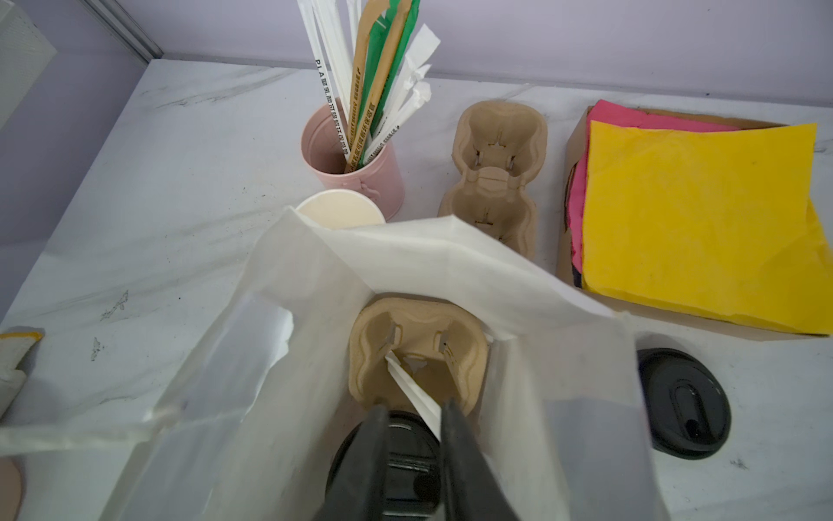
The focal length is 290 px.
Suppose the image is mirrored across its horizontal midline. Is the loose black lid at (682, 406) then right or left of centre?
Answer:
right
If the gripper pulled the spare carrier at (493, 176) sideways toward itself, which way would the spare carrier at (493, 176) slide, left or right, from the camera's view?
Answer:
left
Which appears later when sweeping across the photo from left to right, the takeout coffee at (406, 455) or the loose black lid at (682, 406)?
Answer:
the loose black lid
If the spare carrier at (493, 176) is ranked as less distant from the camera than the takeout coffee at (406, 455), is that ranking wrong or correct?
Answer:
wrong
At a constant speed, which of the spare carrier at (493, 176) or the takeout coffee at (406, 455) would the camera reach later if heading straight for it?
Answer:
the spare carrier
